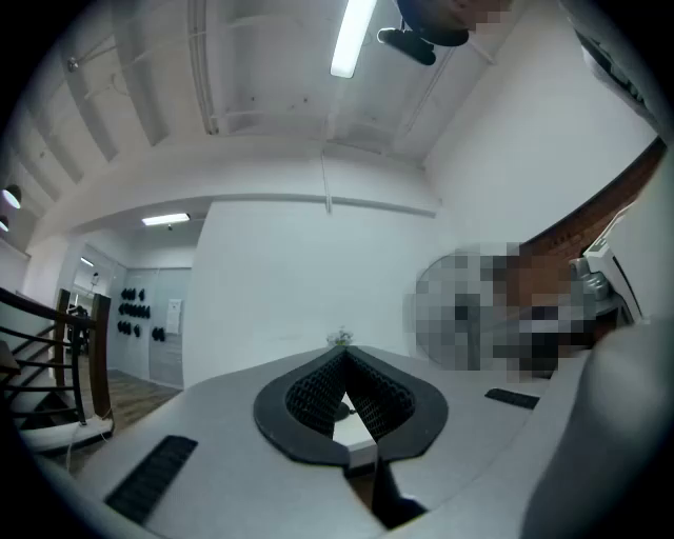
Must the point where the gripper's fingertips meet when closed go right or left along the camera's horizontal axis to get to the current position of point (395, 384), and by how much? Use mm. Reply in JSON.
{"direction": "right", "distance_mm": 18}

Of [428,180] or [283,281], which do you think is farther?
[428,180]

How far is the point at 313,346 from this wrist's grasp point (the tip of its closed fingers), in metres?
0.935

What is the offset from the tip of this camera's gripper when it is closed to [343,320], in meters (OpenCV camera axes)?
(0.016, 0.294, 0.918)

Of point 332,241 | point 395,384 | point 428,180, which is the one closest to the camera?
point 395,384

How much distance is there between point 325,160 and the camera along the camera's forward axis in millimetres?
1563

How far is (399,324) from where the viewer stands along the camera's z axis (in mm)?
1103

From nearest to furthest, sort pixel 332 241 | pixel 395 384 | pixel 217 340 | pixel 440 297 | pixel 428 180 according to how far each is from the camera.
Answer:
pixel 395 384 < pixel 217 340 < pixel 440 297 < pixel 332 241 < pixel 428 180

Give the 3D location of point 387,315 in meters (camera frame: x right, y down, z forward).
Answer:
(0.341, 0.343, 1.112)

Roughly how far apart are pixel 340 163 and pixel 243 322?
5.838 ft

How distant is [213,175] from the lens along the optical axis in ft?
3.848

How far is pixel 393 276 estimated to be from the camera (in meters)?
1.253

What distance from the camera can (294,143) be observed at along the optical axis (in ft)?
5.191

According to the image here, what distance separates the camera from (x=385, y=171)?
1.743 metres

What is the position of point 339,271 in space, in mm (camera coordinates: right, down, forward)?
(-5, 19, 1163)

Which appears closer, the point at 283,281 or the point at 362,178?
the point at 283,281

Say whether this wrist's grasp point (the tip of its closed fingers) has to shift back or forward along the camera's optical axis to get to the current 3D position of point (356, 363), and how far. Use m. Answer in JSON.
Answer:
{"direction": "back", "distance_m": 0.019}

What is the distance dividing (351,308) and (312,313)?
0.872 feet

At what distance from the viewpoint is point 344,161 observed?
5.330 ft

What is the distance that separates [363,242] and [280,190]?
86.1cm

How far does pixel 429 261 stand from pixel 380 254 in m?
0.531

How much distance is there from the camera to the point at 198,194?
3.493ft

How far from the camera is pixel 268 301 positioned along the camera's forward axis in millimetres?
962

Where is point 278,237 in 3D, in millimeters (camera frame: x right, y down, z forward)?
(-469, -237, 1153)

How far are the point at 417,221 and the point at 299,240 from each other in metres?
1.267

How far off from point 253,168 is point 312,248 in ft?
3.457

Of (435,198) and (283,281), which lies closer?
(283,281)
